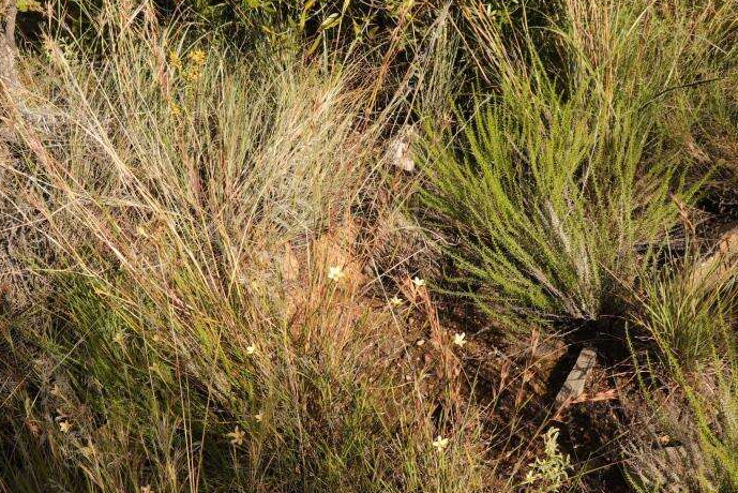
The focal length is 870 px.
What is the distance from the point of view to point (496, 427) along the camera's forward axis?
8.12ft

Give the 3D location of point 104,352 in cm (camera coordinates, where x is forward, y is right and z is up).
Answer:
(237, -74, -29)

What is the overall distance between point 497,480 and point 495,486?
0.02 metres

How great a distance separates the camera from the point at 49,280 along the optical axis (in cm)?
271

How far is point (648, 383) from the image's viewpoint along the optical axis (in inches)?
98.8

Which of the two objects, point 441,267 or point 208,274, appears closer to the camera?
point 208,274

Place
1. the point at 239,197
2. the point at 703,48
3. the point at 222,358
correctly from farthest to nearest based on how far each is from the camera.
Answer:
the point at 703,48, the point at 239,197, the point at 222,358

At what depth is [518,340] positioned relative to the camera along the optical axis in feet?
8.84

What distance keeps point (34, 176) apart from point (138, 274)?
54cm

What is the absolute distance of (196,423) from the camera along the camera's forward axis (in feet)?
7.55

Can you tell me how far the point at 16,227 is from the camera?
2.65 m

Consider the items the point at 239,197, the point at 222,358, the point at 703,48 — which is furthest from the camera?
the point at 703,48

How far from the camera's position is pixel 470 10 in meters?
3.26

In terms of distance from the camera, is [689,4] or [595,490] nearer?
[595,490]

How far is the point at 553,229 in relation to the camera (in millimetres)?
2698

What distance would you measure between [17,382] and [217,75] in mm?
1466

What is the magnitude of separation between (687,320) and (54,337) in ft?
5.98

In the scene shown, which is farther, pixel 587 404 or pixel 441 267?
pixel 441 267

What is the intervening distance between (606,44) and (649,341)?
3.38 feet

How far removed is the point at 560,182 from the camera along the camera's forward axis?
272 cm

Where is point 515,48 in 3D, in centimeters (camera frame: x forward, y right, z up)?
(342, 57, 77)

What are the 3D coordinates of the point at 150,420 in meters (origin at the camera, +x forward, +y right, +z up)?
(2.15, -0.55, -0.44)

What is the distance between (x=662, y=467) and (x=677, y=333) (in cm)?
43
